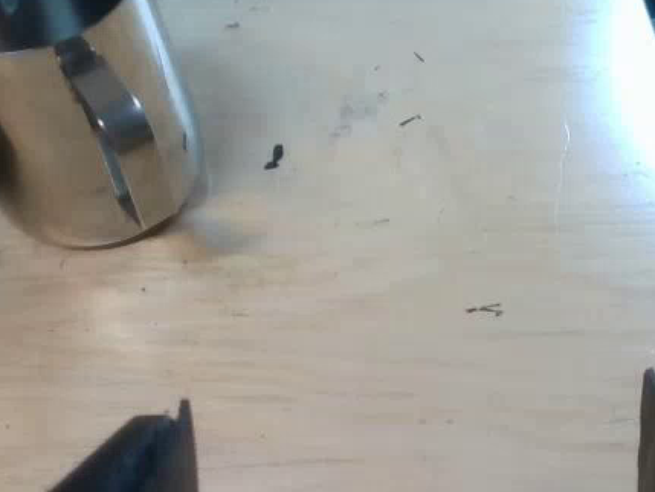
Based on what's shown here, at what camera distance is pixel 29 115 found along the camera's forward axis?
290 millimetres

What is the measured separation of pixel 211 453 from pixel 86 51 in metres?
0.126

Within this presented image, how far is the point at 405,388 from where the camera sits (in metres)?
0.301

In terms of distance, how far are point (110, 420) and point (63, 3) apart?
0.473ft

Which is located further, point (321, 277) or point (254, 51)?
point (254, 51)

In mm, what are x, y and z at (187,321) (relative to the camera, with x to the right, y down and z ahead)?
(-48, 26, 326)

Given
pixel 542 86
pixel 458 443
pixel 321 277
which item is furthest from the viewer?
pixel 542 86

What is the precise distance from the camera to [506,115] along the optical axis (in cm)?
37.5

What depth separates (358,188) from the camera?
0.357 meters

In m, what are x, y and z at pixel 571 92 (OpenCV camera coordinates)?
(0.100, -0.063, 0.380)

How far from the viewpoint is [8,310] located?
337 millimetres

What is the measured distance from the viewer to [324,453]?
0.289 metres

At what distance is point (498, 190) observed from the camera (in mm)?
350

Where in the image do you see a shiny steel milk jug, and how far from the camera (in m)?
(54, 78), 0.280 m

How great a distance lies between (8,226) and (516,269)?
7.46 inches

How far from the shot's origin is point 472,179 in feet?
1.163

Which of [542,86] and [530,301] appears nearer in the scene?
[530,301]

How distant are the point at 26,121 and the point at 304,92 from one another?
0.431 feet
